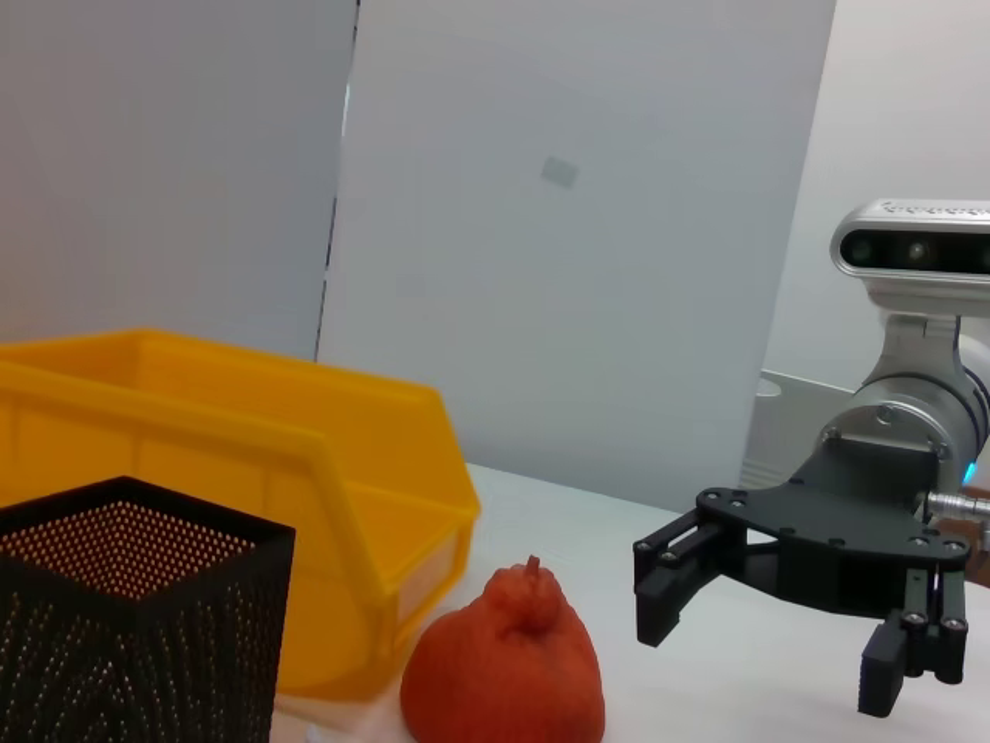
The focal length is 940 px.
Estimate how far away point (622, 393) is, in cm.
85.2
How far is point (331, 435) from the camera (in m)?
0.517
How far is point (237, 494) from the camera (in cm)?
39.5
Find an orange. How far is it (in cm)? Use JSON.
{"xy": [505, 675], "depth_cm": 35.6}
